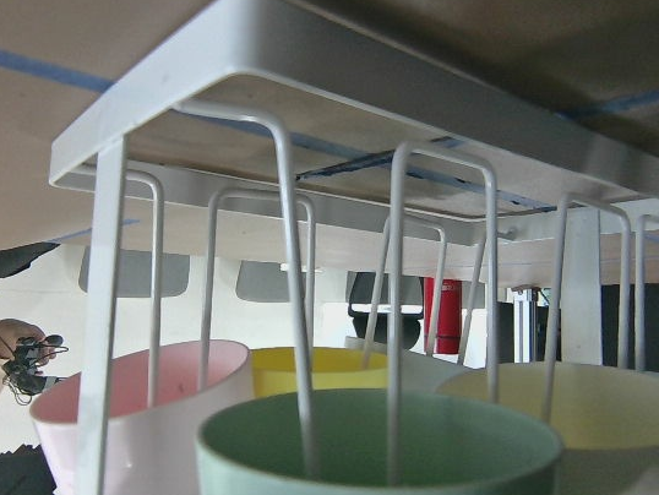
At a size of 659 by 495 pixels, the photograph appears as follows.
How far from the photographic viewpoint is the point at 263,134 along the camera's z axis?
0.176 metres

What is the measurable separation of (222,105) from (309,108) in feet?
0.132

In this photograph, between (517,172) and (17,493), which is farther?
(17,493)

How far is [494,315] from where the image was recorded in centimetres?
18.1

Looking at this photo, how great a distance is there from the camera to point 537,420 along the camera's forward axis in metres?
0.128

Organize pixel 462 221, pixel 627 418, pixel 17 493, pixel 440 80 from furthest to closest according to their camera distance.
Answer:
pixel 17 493 > pixel 462 221 > pixel 627 418 > pixel 440 80

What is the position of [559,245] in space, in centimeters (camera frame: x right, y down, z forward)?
(8.1, -0.1, 20.1)

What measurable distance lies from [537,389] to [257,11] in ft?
0.538

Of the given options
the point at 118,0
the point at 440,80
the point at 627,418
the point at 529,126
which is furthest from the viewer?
the point at 627,418

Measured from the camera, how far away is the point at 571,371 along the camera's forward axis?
20.3cm

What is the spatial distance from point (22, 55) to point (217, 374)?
13.6cm

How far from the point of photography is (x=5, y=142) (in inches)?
7.59

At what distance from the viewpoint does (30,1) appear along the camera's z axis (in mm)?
102

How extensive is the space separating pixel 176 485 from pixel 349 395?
6.4cm

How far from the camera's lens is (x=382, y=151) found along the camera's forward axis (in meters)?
0.193

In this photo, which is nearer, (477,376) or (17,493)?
(477,376)

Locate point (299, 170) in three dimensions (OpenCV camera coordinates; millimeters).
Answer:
(-12, -30, 223)

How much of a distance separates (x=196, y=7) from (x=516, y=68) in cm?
6.8

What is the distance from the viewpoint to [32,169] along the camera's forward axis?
0.230m

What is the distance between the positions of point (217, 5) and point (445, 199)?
0.190 meters

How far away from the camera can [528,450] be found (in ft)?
0.423

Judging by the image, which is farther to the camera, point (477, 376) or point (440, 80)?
point (477, 376)

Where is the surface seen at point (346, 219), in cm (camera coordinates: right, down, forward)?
(0.8, -1.3, 27.1)
